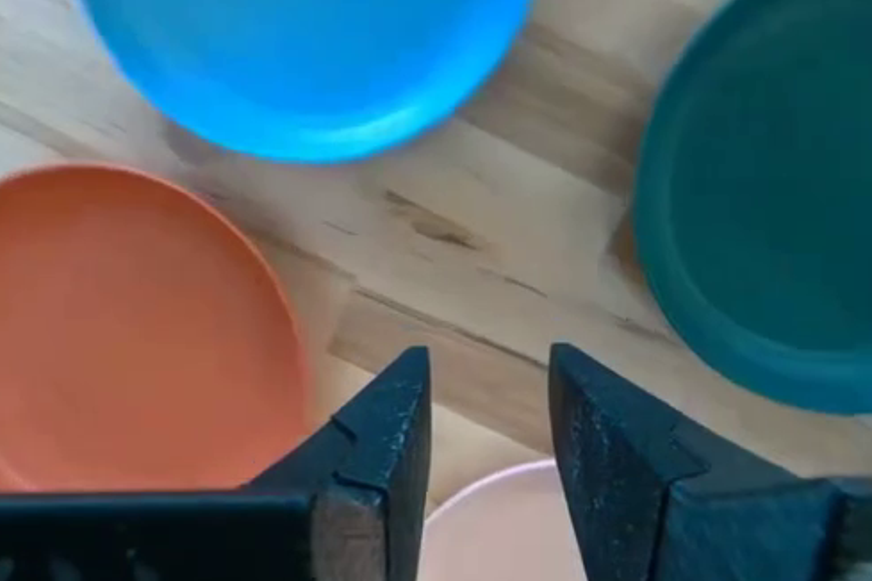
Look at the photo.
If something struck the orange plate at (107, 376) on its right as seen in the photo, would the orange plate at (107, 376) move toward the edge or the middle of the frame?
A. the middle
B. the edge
B
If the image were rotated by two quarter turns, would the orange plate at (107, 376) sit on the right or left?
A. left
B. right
B
